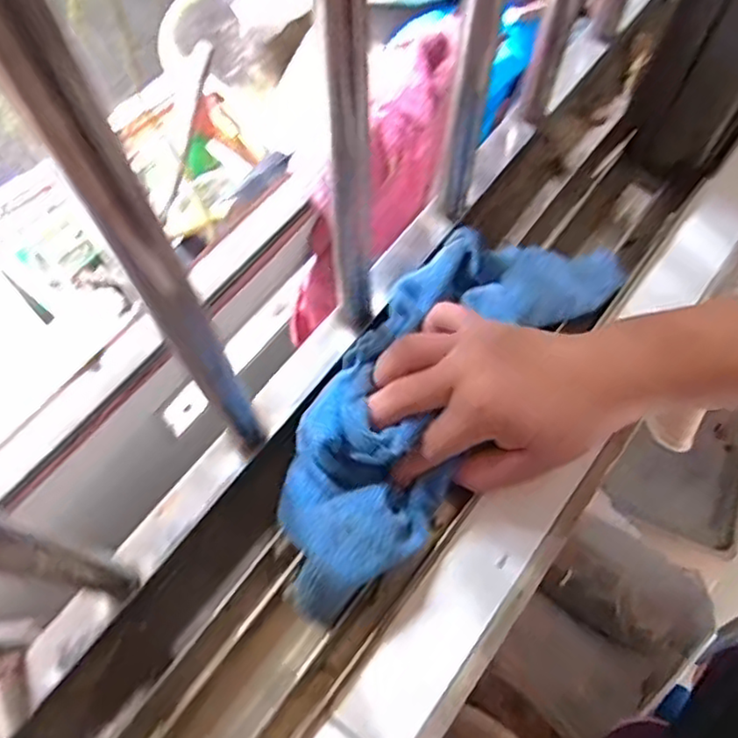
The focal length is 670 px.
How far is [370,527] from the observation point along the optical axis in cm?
35.6

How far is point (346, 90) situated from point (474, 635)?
27.9 centimetres

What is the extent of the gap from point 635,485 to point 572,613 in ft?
0.71

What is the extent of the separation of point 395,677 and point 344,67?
295mm

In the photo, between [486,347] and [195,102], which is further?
[195,102]

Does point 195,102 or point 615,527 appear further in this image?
point 615,527

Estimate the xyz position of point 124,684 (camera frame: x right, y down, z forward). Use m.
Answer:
(-0.135, 0.174, 0.368)

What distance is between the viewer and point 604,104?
1.687 feet

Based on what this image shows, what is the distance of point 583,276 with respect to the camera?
1.433 ft

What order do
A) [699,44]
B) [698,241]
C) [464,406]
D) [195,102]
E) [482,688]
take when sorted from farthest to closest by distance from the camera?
1. [482,688]
2. [195,102]
3. [698,241]
4. [699,44]
5. [464,406]

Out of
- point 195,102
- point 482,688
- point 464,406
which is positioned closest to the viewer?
point 464,406

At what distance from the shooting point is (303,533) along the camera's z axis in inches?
14.13

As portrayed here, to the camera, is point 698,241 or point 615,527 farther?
point 615,527

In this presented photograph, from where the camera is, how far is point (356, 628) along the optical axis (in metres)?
0.37

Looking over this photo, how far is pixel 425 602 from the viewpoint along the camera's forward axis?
1.205 feet

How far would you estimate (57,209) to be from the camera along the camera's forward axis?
32.45 inches

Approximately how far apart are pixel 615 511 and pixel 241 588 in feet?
2.45

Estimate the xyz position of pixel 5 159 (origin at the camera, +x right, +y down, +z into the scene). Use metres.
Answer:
(-0.919, -0.531, 1.689)

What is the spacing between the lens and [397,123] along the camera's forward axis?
565 millimetres

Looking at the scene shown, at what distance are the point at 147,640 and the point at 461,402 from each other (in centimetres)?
22.0

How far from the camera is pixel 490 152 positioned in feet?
1.59

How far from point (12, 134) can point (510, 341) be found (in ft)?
5.67

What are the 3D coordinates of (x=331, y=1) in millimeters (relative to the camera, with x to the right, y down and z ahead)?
(-12, -122, 221)
